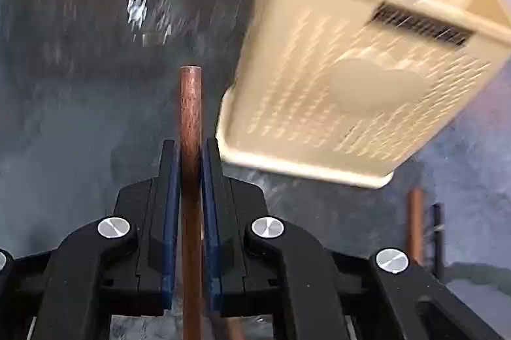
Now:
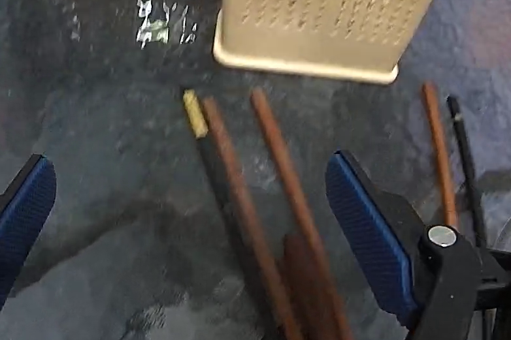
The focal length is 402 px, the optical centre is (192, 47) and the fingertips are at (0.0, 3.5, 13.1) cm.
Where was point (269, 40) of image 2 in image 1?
[274, 142]
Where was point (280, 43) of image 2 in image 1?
[284, 146]
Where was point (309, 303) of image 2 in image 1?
out of view
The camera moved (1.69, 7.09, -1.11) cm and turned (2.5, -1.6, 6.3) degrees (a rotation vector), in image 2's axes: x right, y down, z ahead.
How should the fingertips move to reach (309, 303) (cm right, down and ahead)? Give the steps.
Same point in image 1: out of view, so can't triangulate
Depth ~ 14.3 cm
Right of the camera ~ 5.1 cm
Down from the camera ~ 11.1 cm
From the fingertips = (right, down, depth) - fingertips = (5.1, 11.1, 14.3) - (0.0, 3.5, 13.1) = (5.1, 7.6, 1.2) cm
Would closing now pinch that exact spot? no
